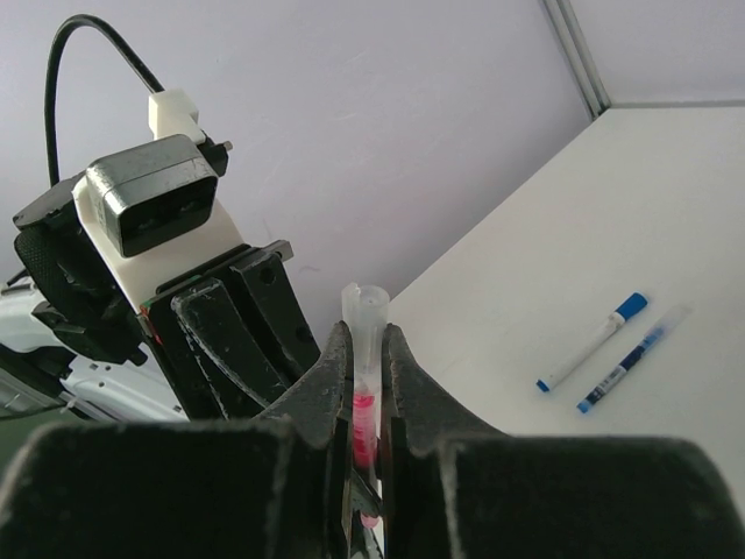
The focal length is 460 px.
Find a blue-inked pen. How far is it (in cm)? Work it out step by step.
Position in the image: (673, 317)
Endpoints: (580, 410), (684, 307)
Span in the image = sqrt((684 - 580)**2 + (410 - 307)**2) = 146 px
True span ~ 14.8 cm
Depth = focal length * true span / span in the image = 460 * 14.8 / 146 = 46.6 cm
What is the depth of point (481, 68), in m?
0.769
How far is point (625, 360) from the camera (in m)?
0.435
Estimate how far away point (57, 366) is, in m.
0.479
